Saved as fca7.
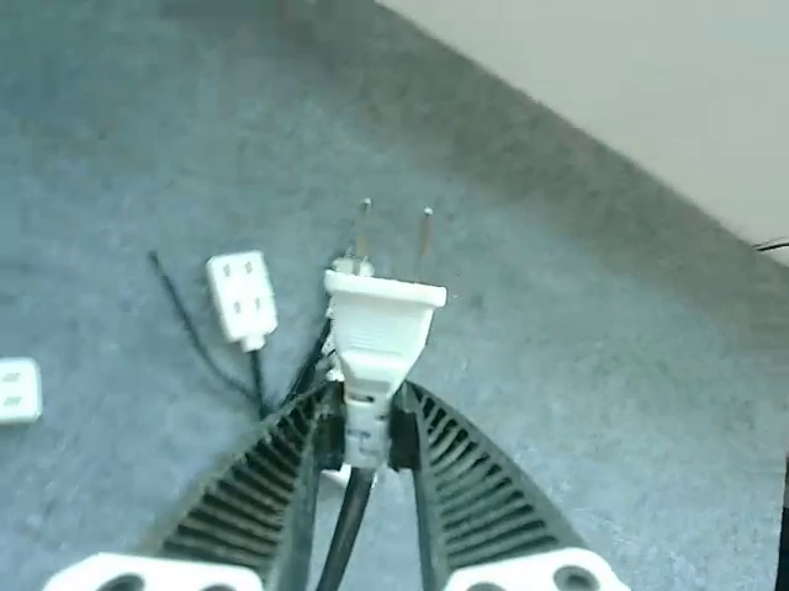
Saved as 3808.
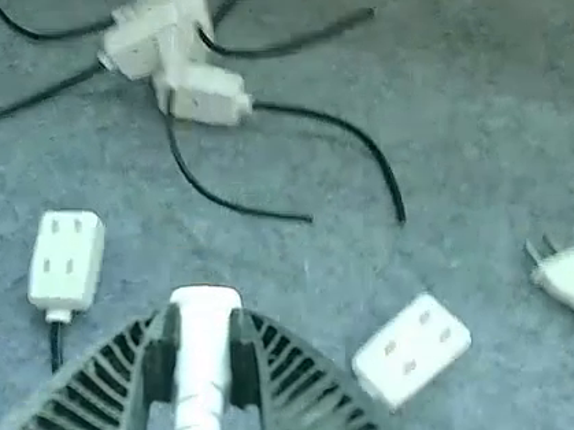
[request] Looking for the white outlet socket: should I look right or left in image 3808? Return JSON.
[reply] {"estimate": "left"}
